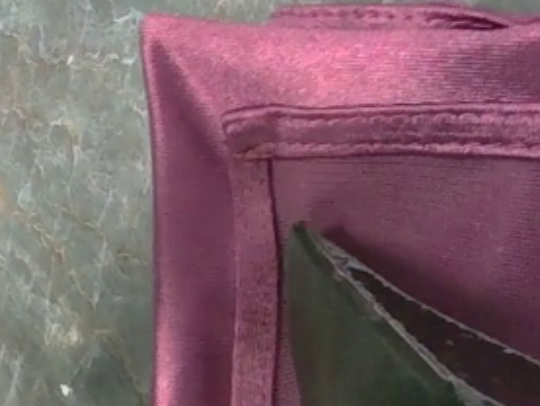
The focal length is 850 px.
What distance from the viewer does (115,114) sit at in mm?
251

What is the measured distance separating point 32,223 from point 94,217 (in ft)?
0.133

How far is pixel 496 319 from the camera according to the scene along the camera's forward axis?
13.3 centimetres

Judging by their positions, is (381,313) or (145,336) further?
(145,336)

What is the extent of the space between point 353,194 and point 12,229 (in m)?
0.188

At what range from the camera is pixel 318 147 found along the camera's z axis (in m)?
0.137

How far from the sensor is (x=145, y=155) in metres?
0.238

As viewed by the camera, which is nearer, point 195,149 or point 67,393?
point 195,149

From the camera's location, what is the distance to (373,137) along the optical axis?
0.133 meters

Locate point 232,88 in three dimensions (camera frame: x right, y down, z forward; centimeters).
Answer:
(-0.7, -2.0, 14.6)

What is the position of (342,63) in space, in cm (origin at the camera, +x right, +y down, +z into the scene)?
(1.1, -2.2, 13.6)

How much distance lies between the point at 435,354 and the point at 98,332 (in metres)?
0.169

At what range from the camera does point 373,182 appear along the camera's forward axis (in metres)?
0.136

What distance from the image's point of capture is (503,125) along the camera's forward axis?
126 millimetres

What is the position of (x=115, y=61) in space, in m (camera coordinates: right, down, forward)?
(-0.047, -0.043, 0.254)

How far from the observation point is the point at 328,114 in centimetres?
13.5

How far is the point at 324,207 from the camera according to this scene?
141 millimetres

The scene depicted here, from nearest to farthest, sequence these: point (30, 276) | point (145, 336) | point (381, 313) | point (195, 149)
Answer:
point (381, 313)
point (195, 149)
point (145, 336)
point (30, 276)

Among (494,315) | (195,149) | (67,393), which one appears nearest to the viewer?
(494,315)

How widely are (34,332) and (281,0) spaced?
0.143 meters

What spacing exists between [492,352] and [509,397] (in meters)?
0.016

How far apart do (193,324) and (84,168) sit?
116 millimetres
